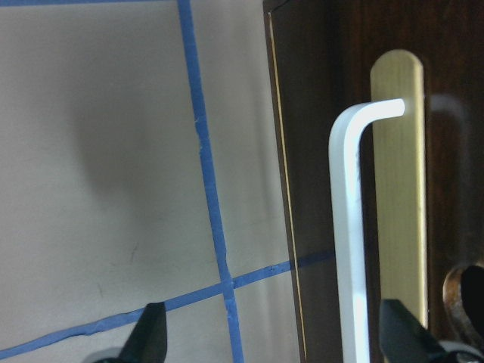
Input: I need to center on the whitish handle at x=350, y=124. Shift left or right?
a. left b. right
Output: b
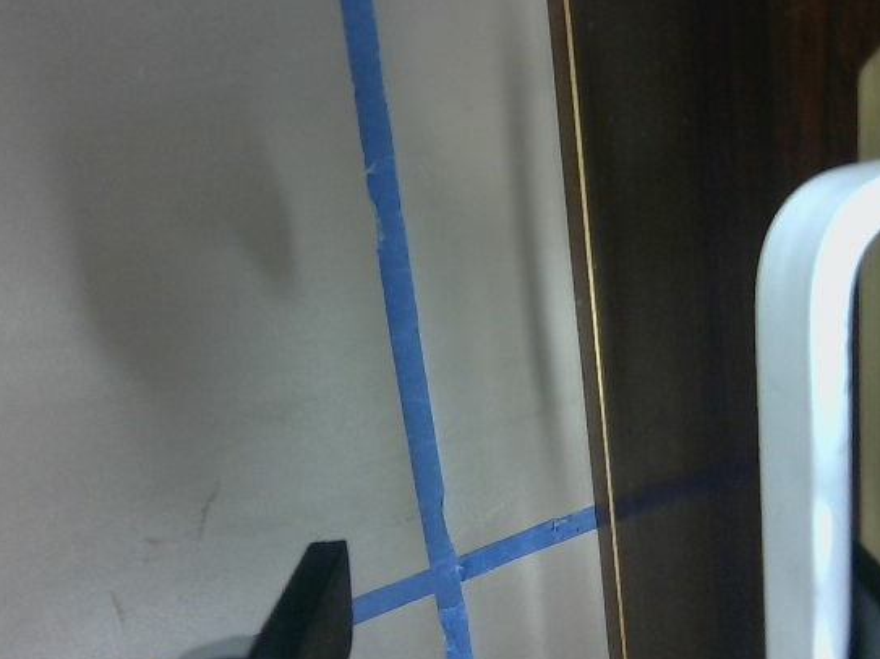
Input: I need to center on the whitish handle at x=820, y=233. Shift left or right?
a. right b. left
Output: a
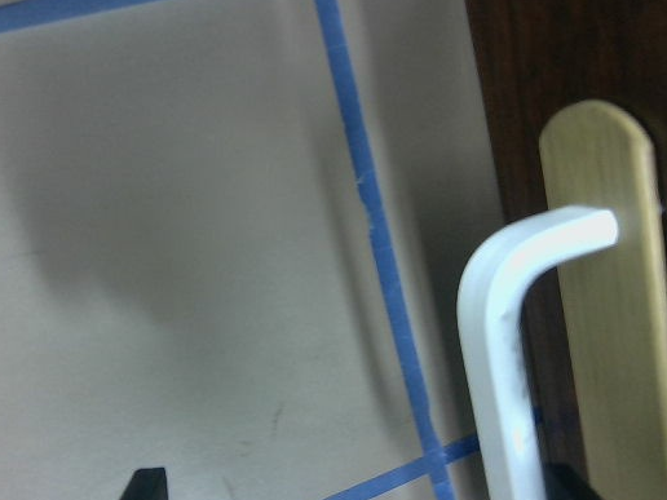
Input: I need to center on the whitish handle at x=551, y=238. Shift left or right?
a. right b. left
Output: a
